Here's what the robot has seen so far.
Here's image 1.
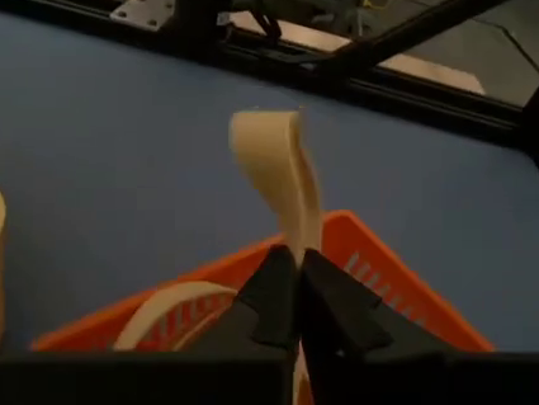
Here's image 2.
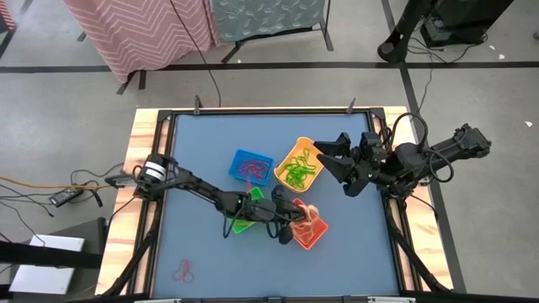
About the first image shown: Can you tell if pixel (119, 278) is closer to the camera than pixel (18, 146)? yes
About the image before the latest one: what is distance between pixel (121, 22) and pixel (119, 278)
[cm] roughly 29.7 cm
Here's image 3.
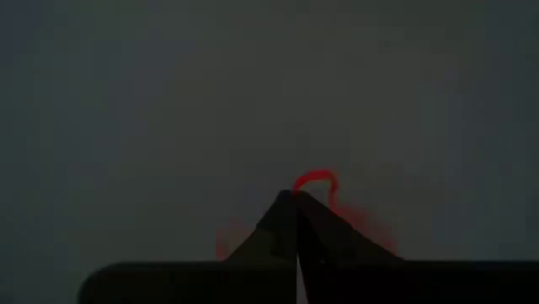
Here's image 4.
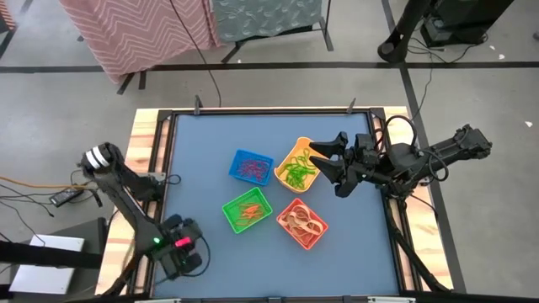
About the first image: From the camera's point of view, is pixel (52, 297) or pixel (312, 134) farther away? pixel (312, 134)
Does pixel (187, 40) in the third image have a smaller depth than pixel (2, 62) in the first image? yes
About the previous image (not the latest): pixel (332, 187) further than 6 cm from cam yes
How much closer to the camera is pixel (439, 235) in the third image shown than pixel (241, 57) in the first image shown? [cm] 26.5 cm
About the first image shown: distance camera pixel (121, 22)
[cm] roughly 40.4 cm
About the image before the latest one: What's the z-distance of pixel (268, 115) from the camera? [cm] roughly 13.4 cm
